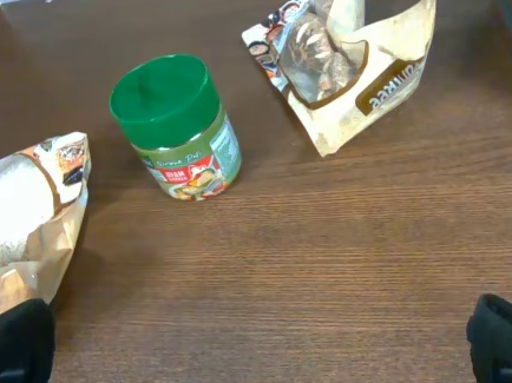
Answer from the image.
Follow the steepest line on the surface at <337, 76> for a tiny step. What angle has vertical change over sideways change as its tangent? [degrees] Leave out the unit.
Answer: 27
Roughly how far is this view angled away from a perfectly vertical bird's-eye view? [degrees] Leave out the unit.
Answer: 39
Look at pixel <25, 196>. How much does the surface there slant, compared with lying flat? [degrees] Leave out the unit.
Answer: 34
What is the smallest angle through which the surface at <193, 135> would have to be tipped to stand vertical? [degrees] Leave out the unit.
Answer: 4
